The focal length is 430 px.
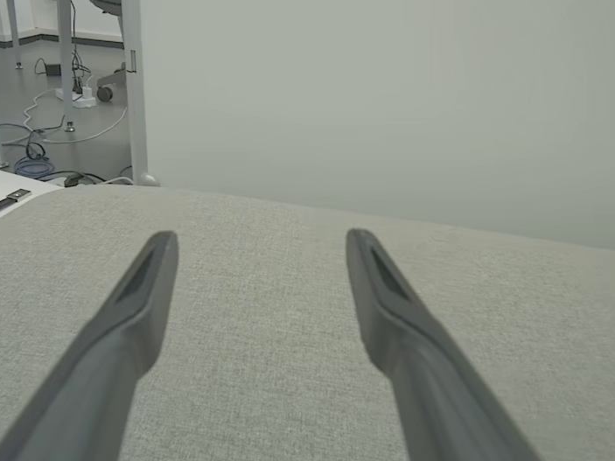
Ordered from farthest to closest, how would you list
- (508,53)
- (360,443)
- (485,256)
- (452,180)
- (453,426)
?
1. (452,180)
2. (508,53)
3. (485,256)
4. (360,443)
5. (453,426)

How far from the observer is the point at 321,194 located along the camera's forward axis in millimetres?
723

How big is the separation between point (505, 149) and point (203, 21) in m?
0.473

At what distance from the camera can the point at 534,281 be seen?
1.309ft

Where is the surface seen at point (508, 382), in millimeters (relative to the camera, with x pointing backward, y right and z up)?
(-292, 126, -96)

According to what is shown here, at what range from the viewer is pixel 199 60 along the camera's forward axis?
0.620 metres

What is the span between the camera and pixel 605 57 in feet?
1.881

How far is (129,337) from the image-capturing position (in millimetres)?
71

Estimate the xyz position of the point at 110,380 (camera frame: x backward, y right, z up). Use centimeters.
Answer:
(-6.5, -3.1, -2.4)

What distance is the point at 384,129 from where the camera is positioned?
2.138ft

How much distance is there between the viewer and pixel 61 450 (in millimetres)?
54

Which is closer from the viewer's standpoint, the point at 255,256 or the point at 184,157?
the point at 255,256

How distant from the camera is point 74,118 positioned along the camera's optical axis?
161.9 centimetres

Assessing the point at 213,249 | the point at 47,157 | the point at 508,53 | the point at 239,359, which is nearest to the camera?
the point at 239,359

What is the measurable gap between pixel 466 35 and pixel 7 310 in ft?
1.966

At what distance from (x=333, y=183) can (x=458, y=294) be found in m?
0.379

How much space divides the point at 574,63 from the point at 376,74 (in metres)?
0.245

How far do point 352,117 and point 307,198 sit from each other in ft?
0.511

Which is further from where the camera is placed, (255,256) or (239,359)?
(255,256)

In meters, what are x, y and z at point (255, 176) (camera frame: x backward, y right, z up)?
(-0.719, -0.090, 0.093)

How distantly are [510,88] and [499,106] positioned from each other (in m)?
0.026

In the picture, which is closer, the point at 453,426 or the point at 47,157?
the point at 453,426

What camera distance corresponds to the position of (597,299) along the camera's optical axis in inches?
15.26
